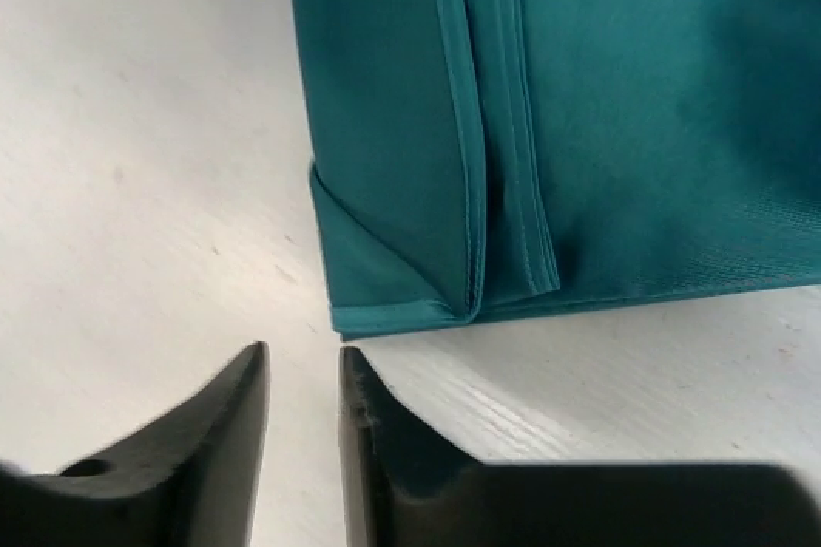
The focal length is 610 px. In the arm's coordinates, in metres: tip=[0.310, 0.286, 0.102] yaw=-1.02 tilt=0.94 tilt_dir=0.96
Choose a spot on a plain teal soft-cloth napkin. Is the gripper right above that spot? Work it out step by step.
Plain teal soft-cloth napkin: pixel (565, 107)
Spot straight below the gripper: (416, 330)
Offset right in the picture ~ 0.051 m
Offset up in the picture ~ 0.075 m
Picture right, in the arm's axes = (cos(yaw), sin(yaw)) = (cos(-1.02), sin(-1.02)) = (0.523, -0.852)
Picture up, in the arm's axes = (-sin(yaw), cos(yaw)) = (0.852, 0.523)
Move = offset right * picture right + offset up * picture up = 0.051 * (0.523, -0.852) + 0.075 * (0.852, 0.523) = (0.091, -0.004) m
New position = tip + move = (0.310, 0.286) + (0.091, -0.004) = (0.401, 0.282) m
Distance to move = sqrt(0.091**2 + (-0.004)**2) = 0.091 m
Lined up (within 0.02 m)? 0.091 >= 0.02, so no
